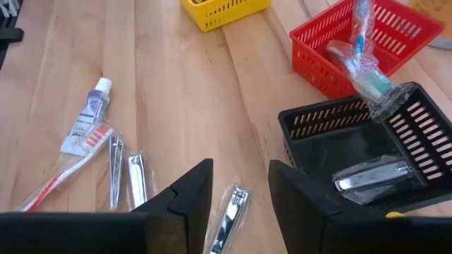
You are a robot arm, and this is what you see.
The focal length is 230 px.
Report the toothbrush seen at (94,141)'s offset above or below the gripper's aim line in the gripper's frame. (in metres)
For the arm to point straight at the toothbrush seen at (94,141), its up/down shift in the gripper's own frame is 0.053 metres down.
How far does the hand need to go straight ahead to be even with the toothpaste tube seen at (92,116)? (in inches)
Roughly 6.6 inches.
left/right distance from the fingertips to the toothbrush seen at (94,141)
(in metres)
0.162 metres to the left, roughly.
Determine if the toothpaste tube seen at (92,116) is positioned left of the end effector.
Yes.
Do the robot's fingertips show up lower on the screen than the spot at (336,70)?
Yes.
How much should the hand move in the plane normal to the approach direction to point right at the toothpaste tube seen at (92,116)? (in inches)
Go 6.7 inches to the left and 1.1 inches down.
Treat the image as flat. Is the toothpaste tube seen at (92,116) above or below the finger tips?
In the image, the toothpaste tube seen at (92,116) is above the finger tips.
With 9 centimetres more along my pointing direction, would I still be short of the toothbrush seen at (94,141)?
Yes.
